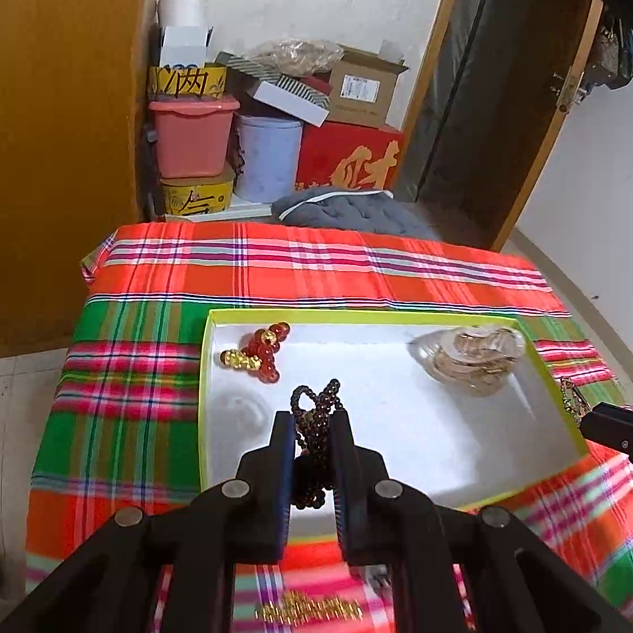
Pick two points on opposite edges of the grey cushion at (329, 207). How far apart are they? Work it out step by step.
Real size ~ 41.4 cm
Opposite edges: (273, 202), (418, 217)
Apparent size = sqrt((418 - 273)**2 + (217 - 202)**2) = 146 px
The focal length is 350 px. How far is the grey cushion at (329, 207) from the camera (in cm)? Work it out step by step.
Depth = focal length * real size / apparent size = 350 * 41.4 / 146 = 99.2 cm
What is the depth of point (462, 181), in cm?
183.5
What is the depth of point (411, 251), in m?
0.397
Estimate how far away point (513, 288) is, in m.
0.404
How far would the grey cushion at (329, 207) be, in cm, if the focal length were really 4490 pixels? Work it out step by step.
Depth = focal length * real size / apparent size = 4490 * 41.4 / 146 = 1273.2 cm
